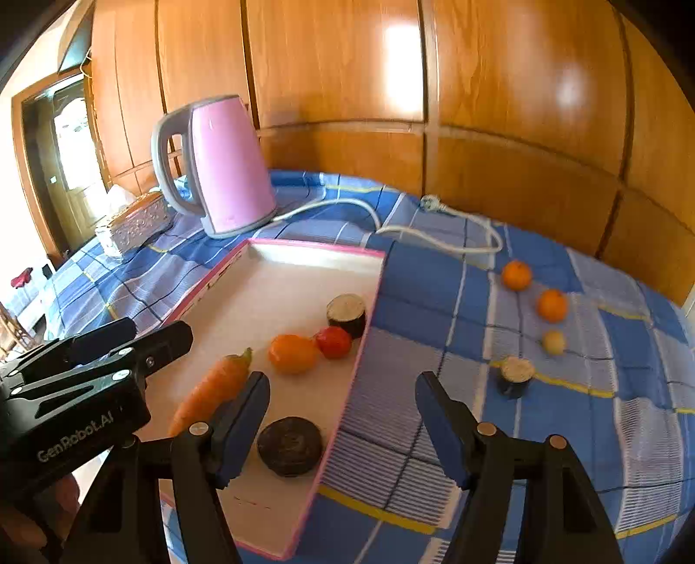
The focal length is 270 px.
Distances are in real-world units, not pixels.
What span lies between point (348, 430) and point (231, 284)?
218 mm

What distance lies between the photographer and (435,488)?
0.454ft

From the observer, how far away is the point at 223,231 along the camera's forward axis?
0.41 metres

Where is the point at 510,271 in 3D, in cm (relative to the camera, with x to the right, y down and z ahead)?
(20.4, -3.8, 27.4)

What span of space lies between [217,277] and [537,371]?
360 mm

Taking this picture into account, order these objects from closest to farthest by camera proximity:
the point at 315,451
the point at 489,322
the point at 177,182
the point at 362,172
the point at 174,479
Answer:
the point at 174,479 → the point at 315,451 → the point at 489,322 → the point at 362,172 → the point at 177,182

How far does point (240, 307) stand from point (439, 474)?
247 millimetres

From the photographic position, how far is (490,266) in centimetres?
31.4

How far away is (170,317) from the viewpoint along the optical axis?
22.7cm

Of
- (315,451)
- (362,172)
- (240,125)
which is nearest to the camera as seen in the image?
(315,451)

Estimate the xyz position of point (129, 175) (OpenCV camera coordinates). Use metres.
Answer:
(-0.936, -0.566, 0.799)

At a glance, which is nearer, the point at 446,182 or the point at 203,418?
the point at 203,418

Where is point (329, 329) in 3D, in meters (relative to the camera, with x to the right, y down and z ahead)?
(-0.010, 0.022, 0.221)

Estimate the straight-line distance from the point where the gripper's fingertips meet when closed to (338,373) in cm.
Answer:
8.5

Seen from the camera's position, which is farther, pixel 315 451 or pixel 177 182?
pixel 177 182

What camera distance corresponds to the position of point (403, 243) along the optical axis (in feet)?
1.10

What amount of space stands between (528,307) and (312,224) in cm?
31.7

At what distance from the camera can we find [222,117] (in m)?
0.30

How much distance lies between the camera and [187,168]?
0.33 m

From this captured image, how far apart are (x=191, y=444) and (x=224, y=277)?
0.27 metres

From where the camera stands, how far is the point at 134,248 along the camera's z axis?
44.3cm

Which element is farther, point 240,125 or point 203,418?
point 240,125

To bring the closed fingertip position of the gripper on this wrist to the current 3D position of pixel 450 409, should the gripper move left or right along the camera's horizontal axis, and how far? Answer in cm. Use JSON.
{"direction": "right", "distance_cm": 3.6}

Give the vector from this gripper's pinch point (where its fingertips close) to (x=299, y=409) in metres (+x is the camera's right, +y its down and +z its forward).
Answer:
(-0.033, 0.044, 0.060)

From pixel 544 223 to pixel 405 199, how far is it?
27.1 centimetres

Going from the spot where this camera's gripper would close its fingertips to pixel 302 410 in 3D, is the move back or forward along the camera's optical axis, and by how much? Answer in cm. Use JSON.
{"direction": "forward", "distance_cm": 5.9}

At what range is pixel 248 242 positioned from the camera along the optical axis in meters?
0.34
